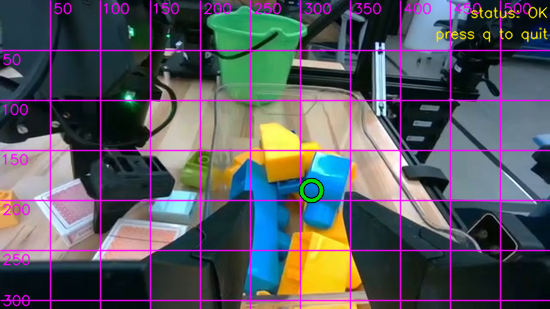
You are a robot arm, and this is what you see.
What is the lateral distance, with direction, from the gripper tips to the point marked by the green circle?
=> 19 millimeters right
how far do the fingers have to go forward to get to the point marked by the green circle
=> 117 millimeters
